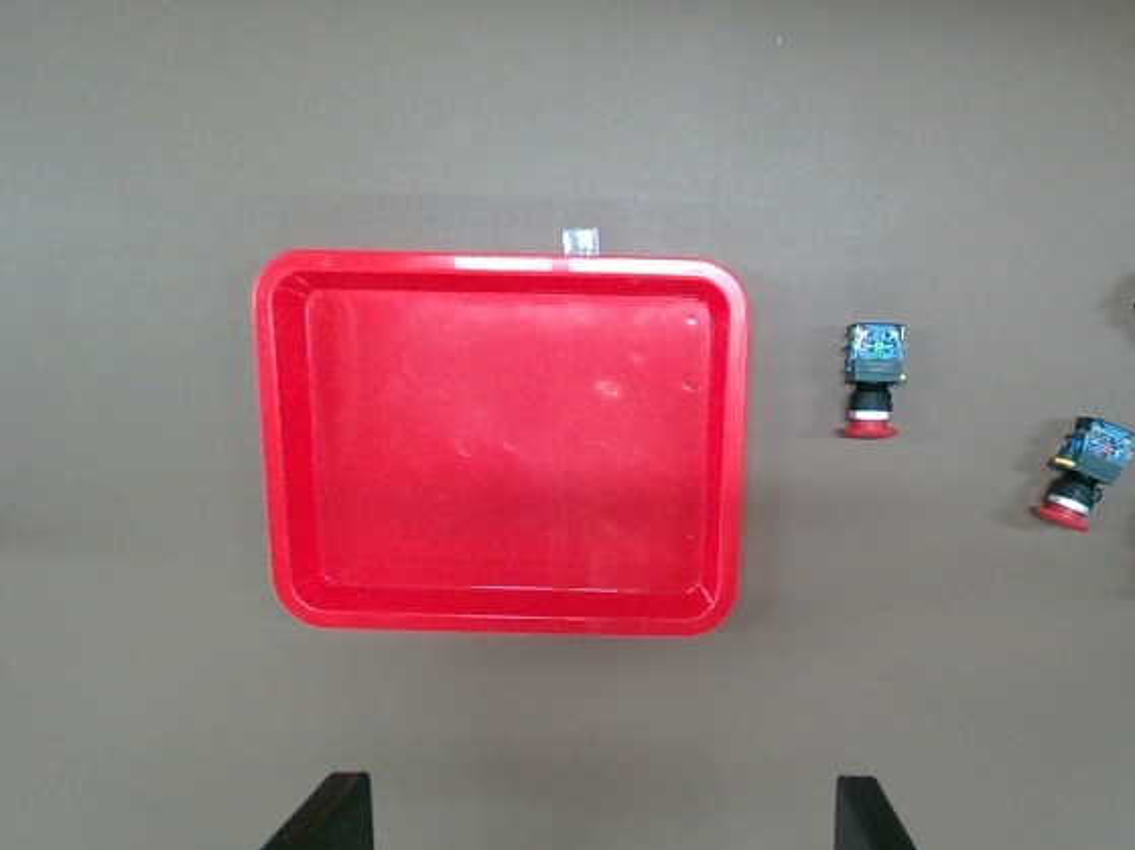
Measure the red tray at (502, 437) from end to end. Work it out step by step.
Physical size ~ 32.8 cm
Opposite edges: (265, 437), (742, 449)
Size in pixels = sqrt((742 - 265)**2 + (449 - 437)**2) = 477 px
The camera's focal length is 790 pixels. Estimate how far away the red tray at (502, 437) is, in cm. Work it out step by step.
Depth = focal length * physical size / size in pixels = 790 * 32.8 / 477 = 54.3 cm
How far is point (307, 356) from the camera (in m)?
0.555
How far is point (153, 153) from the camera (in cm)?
53.1
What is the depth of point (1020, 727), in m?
0.619
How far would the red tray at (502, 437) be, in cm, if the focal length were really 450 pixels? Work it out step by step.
Depth = focal length * physical size / size in pixels = 450 * 32.8 / 477 = 30.9 cm
